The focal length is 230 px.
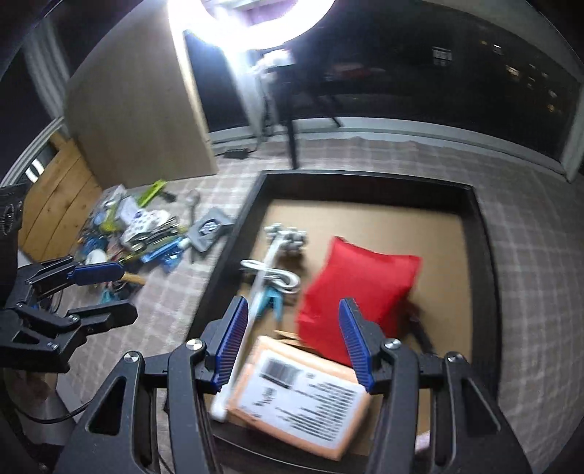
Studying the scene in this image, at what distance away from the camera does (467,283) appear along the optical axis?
0.674 ft

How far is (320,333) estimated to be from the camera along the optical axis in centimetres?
19.5

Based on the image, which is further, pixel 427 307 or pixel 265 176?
pixel 265 176

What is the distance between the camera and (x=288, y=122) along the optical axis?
1.102 ft

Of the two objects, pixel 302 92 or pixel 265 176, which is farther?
pixel 302 92

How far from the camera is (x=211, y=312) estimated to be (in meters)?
0.224

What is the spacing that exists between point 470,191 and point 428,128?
0.225m

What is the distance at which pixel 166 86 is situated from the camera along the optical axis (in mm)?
297

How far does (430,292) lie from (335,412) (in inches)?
6.43

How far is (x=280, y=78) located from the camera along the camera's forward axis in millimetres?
284

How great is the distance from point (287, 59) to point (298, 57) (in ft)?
0.083

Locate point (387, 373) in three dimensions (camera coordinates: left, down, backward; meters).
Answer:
(-0.033, 0.046, -0.065)

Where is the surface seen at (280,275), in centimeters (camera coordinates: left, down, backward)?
(1.4, 3.5, -24.7)

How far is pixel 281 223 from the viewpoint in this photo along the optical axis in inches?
12.32

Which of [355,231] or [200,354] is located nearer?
[200,354]

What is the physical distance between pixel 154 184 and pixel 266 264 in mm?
395

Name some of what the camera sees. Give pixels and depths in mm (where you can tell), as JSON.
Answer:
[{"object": "peach parcel", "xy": [303, 397], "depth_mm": 147}, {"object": "coiled white cable", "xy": [272, 277]}]

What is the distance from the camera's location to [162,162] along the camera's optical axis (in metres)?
0.431
